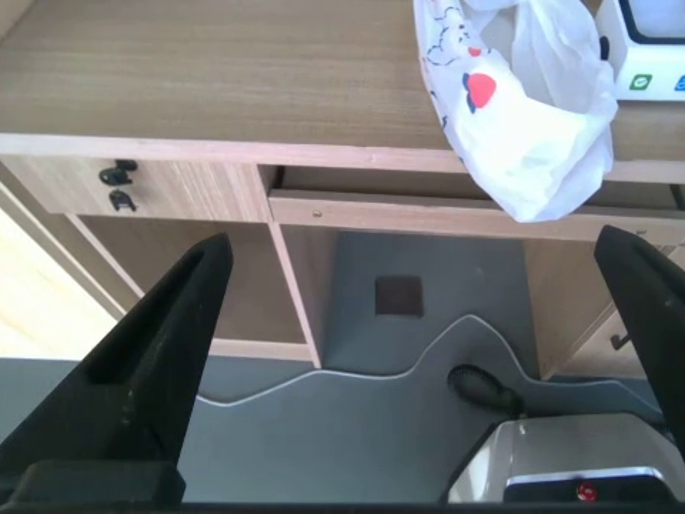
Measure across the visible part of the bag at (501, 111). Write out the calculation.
Real size ≈ 15.5 cm
Edges: (437, 111), (617, 111)
Size in the image = 617 − 437 = 180 px
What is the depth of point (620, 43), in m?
0.46
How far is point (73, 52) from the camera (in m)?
0.53
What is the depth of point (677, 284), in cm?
10.2
